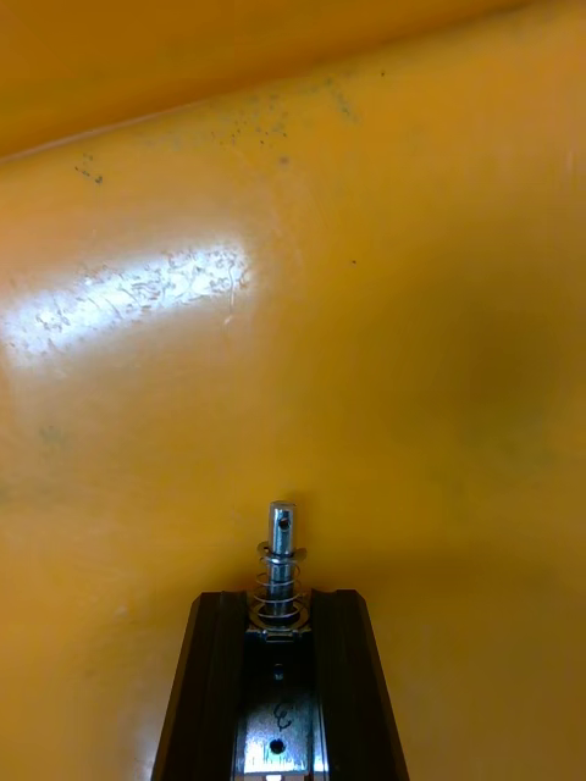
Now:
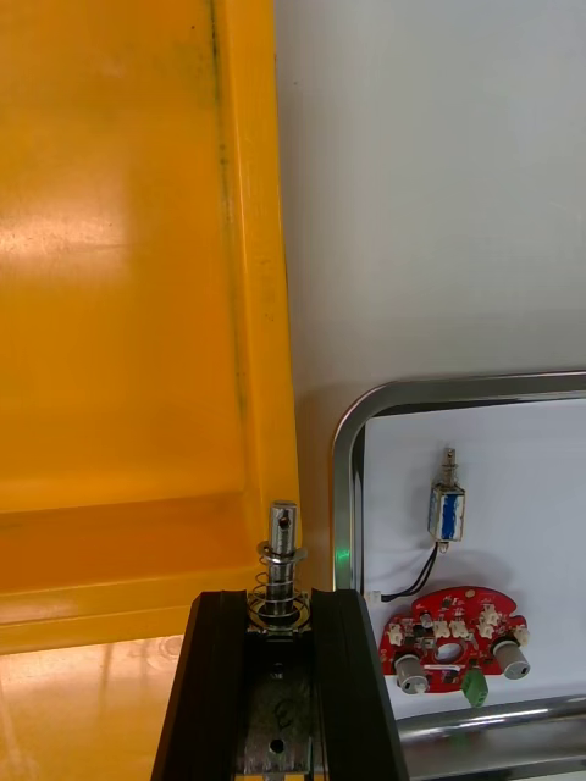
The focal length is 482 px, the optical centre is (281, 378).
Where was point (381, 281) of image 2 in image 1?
out of view
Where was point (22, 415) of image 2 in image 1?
out of view
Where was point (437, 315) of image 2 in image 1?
out of view
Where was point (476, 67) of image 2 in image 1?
out of view
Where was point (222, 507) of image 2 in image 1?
out of view
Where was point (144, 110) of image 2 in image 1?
out of view
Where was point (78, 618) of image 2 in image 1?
out of view
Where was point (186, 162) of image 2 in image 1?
out of view
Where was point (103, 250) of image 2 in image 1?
out of view
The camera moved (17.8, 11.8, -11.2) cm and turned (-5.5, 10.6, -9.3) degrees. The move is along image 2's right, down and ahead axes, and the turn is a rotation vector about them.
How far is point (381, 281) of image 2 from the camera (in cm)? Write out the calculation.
Match in image 1: out of view, so can't triangulate
Depth by eye ≈ 25.3 cm
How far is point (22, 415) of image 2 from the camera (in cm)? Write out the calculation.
Match in image 1: out of view, so can't triangulate
Depth by eye ≈ 24.6 cm
